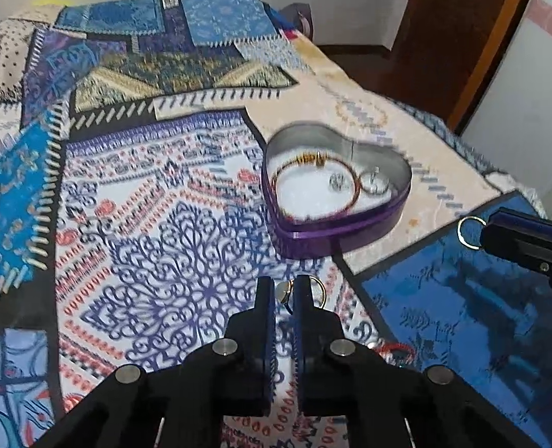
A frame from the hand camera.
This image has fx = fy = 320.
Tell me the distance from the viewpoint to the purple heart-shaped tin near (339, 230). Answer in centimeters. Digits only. 17.2
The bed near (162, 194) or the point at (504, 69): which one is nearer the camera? bed near (162, 194)
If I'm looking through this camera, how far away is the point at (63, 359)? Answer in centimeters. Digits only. 11.5
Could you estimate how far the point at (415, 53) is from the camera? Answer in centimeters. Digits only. 168.8
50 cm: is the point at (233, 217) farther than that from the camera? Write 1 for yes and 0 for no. 0
